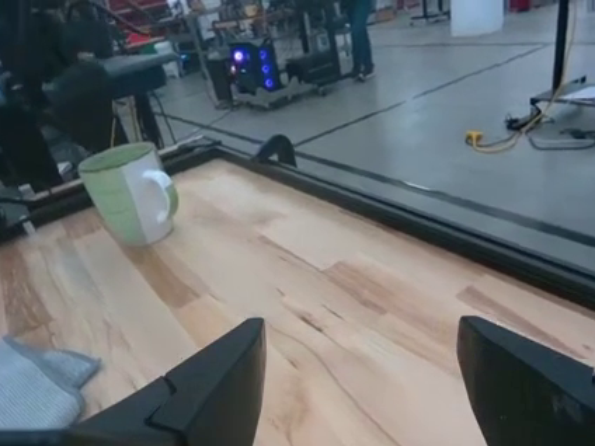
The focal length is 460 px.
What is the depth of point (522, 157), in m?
2.652
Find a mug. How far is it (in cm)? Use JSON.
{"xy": [131, 190], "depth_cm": 49.8}
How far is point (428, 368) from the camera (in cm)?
30.7
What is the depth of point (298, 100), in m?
4.907
